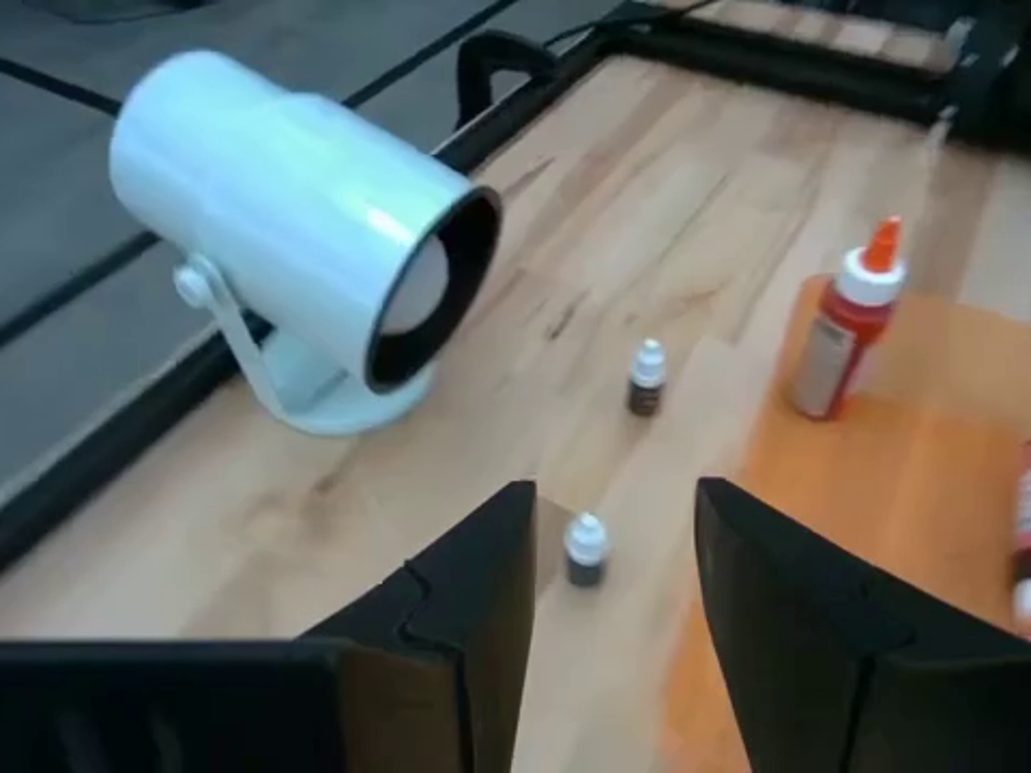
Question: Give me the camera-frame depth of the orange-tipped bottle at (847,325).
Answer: 0.333 m.

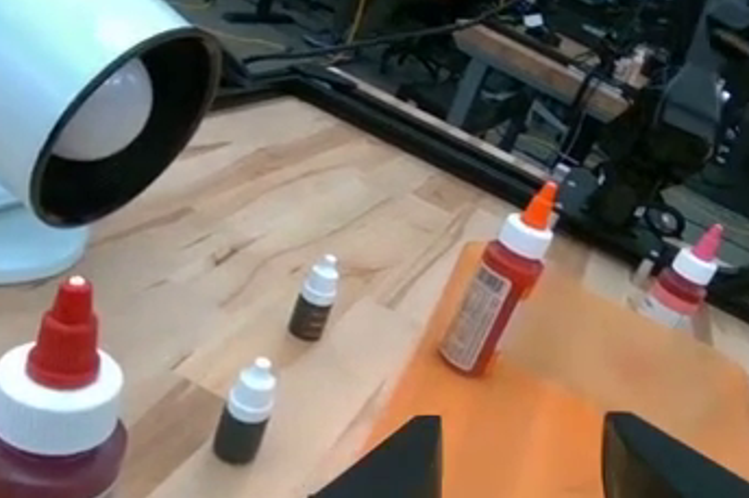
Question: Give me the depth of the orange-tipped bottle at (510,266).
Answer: 0.389 m.

